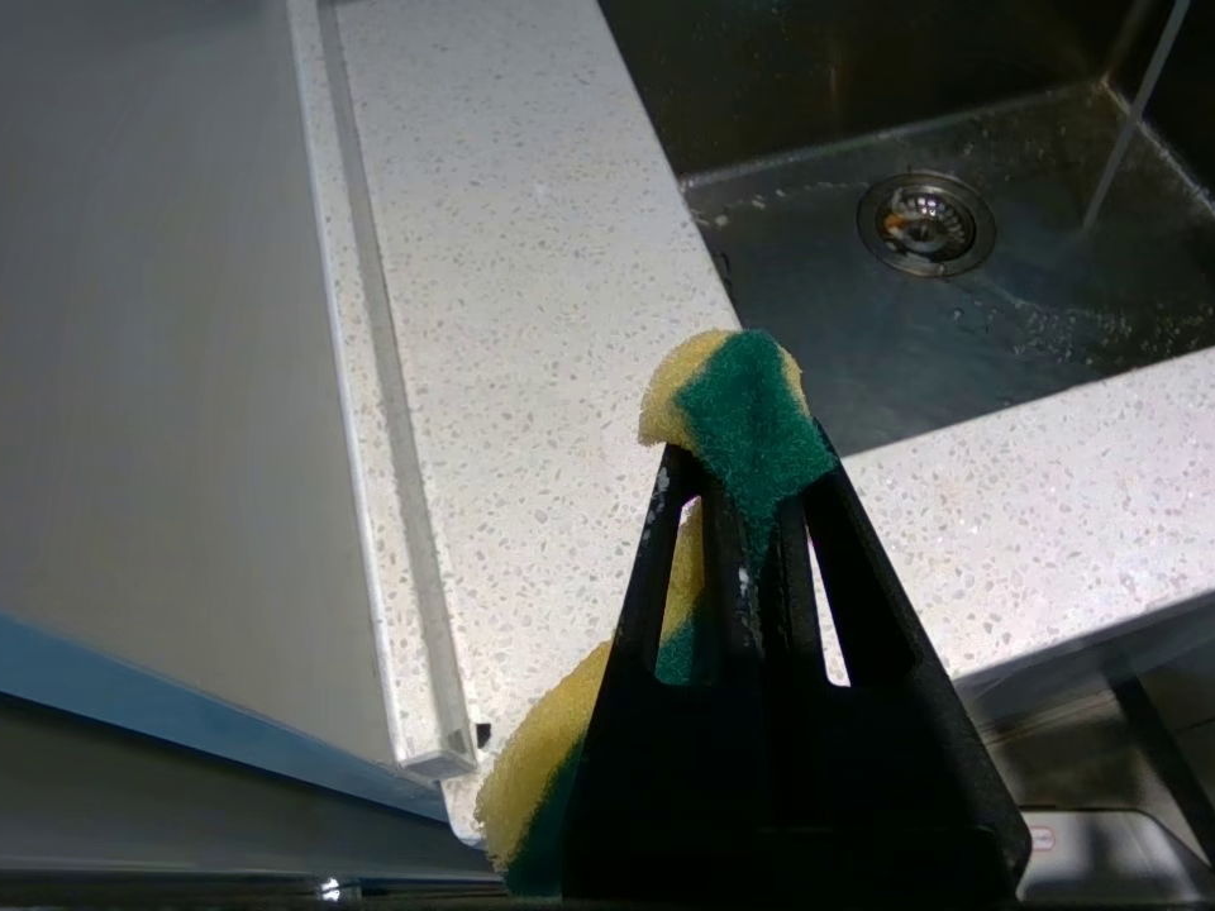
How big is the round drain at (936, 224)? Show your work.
Physical size ≈ 11.4 cm
Endpoints: (858, 224), (994, 224)
Size in pixels = 994 - 858 = 136 px
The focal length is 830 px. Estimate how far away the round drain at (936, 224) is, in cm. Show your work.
Distance = focal length * physical size / size in pixels = 830 * 11.4 / 136 = 69.6 cm
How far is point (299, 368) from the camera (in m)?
0.284
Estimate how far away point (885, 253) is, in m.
0.659
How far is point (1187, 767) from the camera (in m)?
0.982
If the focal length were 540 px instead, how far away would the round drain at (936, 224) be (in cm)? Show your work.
Distance = focal length * physical size / size in pixels = 540 * 11.4 / 136 = 45.3 cm
